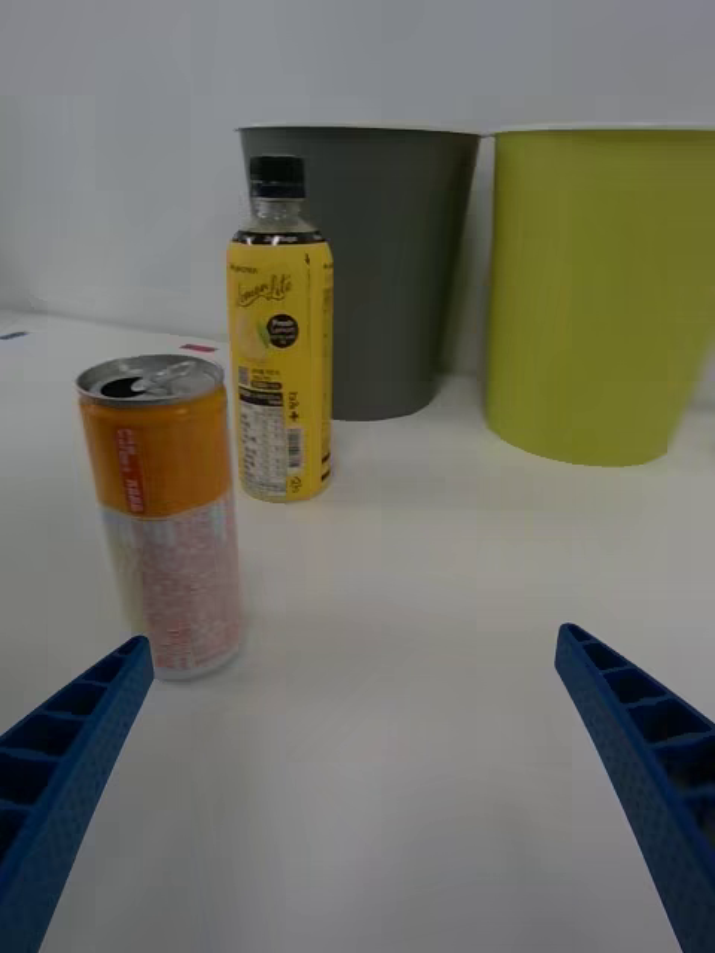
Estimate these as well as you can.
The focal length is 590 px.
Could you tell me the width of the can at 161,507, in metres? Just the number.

0.048

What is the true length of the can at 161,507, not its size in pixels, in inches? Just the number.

5.4

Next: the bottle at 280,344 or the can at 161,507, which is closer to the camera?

can

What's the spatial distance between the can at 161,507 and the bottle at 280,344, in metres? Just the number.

0.157

